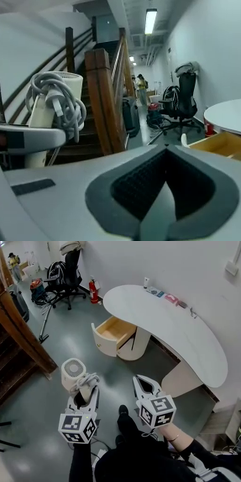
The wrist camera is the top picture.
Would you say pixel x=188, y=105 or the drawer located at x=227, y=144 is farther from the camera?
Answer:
Pixel x=188, y=105
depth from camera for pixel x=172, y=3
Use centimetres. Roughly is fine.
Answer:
154 cm
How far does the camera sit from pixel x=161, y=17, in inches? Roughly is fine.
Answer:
82 in
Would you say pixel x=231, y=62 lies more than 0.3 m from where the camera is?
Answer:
Yes
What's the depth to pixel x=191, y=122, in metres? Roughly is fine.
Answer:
2.04 m
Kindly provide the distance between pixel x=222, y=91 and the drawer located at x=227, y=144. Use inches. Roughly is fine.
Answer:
32 in
